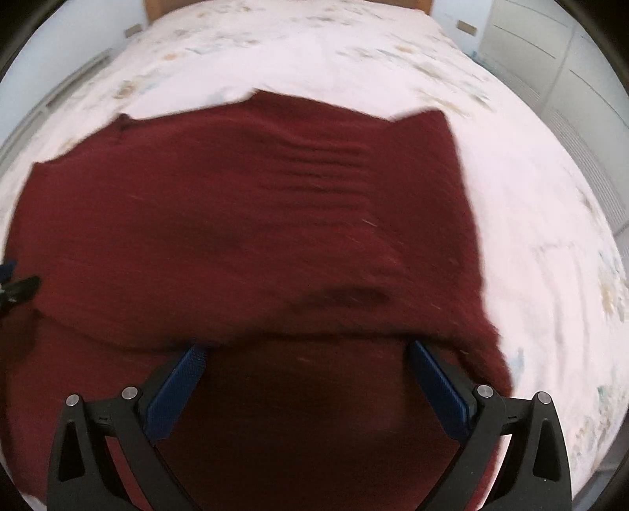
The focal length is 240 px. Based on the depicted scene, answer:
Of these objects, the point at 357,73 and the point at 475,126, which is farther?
the point at 357,73

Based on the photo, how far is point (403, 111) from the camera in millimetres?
195

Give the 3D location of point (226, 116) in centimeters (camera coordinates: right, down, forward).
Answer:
(-7.0, -12.8, 16.6)

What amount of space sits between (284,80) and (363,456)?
332mm

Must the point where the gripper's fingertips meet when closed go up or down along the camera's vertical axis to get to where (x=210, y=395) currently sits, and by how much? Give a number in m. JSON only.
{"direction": "down", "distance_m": 0.020}

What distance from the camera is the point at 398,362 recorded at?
0.099 metres

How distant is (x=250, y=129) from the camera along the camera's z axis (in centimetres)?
15.2

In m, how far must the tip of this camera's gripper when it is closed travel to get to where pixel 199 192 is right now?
0.107

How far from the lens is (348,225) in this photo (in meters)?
0.118

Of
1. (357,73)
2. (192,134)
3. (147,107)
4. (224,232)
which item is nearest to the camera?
(224,232)

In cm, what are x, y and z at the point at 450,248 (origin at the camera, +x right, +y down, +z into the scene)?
(7.2, -1.0, 10.8)

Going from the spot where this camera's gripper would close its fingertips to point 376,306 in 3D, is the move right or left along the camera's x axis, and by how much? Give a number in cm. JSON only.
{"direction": "right", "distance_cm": 2.8}

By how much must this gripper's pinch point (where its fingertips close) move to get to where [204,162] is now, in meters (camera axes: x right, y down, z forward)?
(-0.072, -0.107, 0.010)

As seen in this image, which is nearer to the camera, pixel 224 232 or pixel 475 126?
pixel 224 232

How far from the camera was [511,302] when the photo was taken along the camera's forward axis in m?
0.117

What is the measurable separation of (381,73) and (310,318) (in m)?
0.338

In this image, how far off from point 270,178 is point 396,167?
74 mm

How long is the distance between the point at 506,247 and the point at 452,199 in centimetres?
7.0

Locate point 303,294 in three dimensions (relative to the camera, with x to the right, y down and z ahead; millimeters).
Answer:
(-3, 11, 105)

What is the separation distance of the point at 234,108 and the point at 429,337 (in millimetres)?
224

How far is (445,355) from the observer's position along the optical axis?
0.098 m

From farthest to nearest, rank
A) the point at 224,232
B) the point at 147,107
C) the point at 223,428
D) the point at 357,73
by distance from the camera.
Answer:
the point at 357,73 → the point at 147,107 → the point at 224,232 → the point at 223,428

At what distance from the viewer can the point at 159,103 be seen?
0.663 ft

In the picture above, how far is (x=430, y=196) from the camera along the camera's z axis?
119mm

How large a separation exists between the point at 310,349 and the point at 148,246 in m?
0.106

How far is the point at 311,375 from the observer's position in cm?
9.6

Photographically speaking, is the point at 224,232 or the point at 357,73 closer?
the point at 224,232
